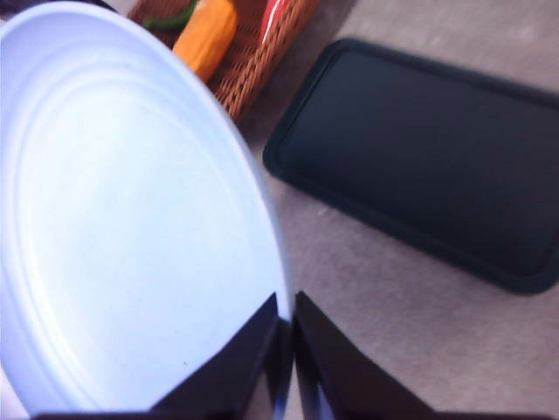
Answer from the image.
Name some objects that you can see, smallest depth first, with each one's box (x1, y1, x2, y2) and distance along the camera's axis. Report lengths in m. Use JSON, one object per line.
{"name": "black tray", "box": [264, 39, 559, 293], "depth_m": 0.330}
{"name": "brown wicker basket", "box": [128, 0, 320, 122], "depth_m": 0.360}
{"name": "orange vegetable", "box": [173, 0, 238, 82], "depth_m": 0.410}
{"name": "green chili pepper", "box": [142, 0, 198, 31], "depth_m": 0.456}

